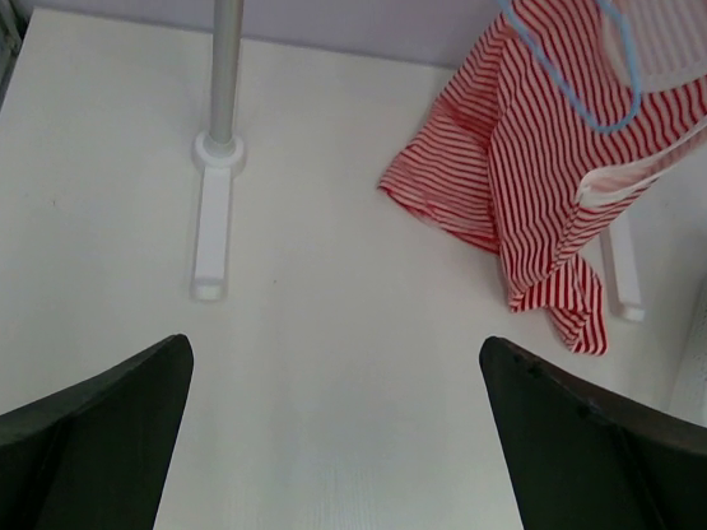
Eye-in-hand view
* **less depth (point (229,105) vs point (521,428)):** point (521,428)
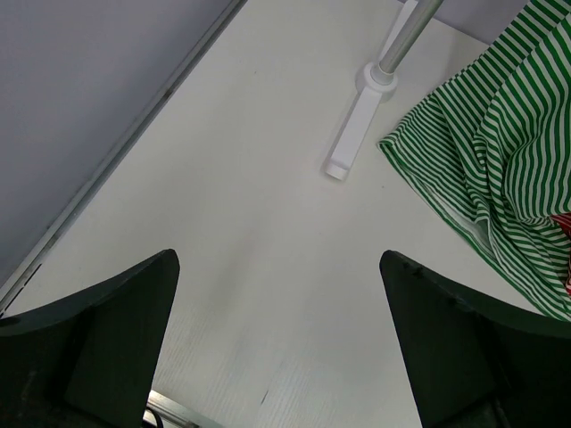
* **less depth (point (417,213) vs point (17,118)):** point (17,118)
